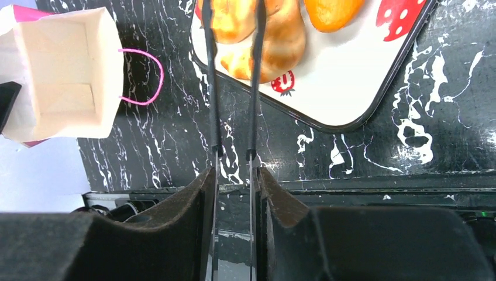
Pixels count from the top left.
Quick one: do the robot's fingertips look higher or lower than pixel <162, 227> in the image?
The robot's fingertips are higher in the image.
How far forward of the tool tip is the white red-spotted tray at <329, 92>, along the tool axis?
It's 12.5 cm.
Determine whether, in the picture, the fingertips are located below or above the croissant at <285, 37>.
In the picture, the fingertips are below the croissant at <285, 37>.
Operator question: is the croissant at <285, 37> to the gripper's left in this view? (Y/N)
N.
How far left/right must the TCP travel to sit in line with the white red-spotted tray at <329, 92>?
Should be 9.5 cm right.
